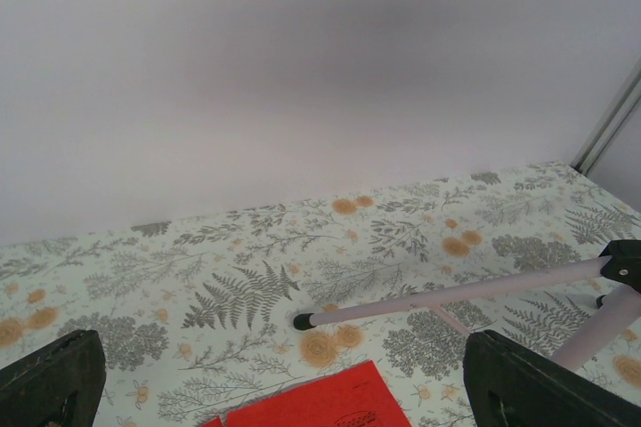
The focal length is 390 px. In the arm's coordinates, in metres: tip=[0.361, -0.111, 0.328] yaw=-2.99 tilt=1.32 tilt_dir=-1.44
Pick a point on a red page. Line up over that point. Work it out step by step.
Red page: pixel (345, 400)
Where the gripper would land: below the picture
Offset right in the picture ≈ 0.079 m
Offset up in the picture ≈ 0.133 m
Picture right, in the arm's axes = (cos(yaw), sin(yaw)) = (cos(-2.99), sin(-2.99)) = (-0.989, -0.151)
Picture up, in the arm's axes = (-sin(yaw), cos(yaw)) = (0.151, -0.989)
Move = offset right × picture right + offset up × picture up = 0.079 × (-0.989, -0.151) + 0.133 × (0.151, -0.989) = (-0.058, -0.143) m
Goal = tip + move = (0.361, -0.111) + (-0.058, -0.143) = (0.303, -0.254) m
Length of the move = √((-0.058)² + (-0.143)²) = 0.154 m
Already lined up (within 0.02 m)? 0.154 ≥ 0.02, so no
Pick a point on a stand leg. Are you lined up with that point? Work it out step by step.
Stand leg: pixel (626, 306)
Where the gripper would land: below the picture
Offset right in the picture ≈ 0.237 m
Offset up in the picture ≈ 0.108 m
Picture right, in the arm's axes = (cos(yaw), sin(yaw)) = (cos(-2.99), sin(-2.99)) = (-0.989, -0.151)
Picture up, in the arm's axes = (-sin(yaw), cos(yaw)) = (0.151, -0.989)
Move = offset right × picture right + offset up × picture up = 0.237 × (-0.989, -0.151) + 0.108 × (0.151, -0.989) = (-0.218, -0.143) m
Goal = tip + move = (0.361, -0.111) + (-0.218, -0.143) = (0.143, -0.254) m
Length of the move = √((-0.218)² + (-0.143)²) = 0.261 m
Lined up (within 0.02 m)? 0.261 ≥ 0.02, so no
